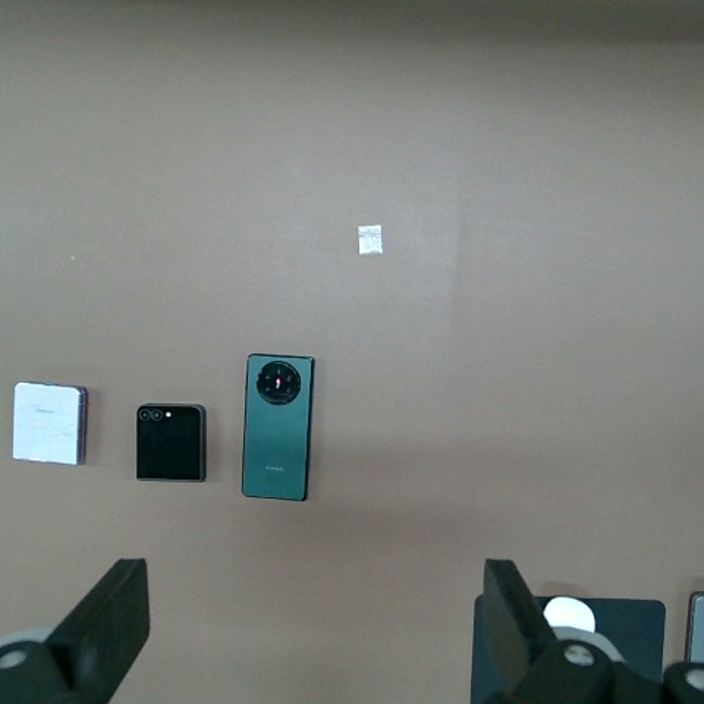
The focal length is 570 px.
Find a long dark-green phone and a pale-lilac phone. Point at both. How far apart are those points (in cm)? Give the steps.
Long dark-green phone: pixel (279, 427), depth: about 61.3 cm
Pale-lilac phone: pixel (50, 424), depth: about 61.2 cm
Offset across the image: about 24.8 cm
Depth offset = 61.3 - 61.2 = 0.1 cm
Distance = sqrt(offset across the image^2 + depth offset^2) = sqrt(24.8^2 + 0.1^2) = 24.8 cm
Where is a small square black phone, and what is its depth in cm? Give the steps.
Pixel: (172, 443)
Edges: (171, 405), (171, 480)
Span in pixels = 480 - 405 = 75 px
True span: about 8.3 cm
Depth = focal length * true span / span in pixels = 570 * 8.3 / 75 = 63.1 cm
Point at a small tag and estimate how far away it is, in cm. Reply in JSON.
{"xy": [370, 239], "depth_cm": 60.1}
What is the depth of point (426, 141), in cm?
59.1
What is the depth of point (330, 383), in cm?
61.4
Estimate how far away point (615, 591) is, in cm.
61.6
